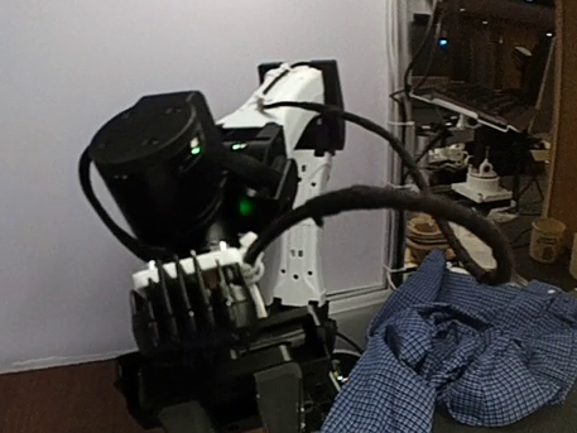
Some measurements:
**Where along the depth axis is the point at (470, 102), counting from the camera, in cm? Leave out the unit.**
64.6

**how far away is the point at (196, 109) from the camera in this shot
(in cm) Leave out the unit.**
20.5

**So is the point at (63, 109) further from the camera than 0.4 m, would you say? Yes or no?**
yes

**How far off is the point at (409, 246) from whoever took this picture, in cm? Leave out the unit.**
89.4

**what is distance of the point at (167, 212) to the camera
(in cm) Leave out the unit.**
20.6

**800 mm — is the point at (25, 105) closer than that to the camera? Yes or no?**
yes

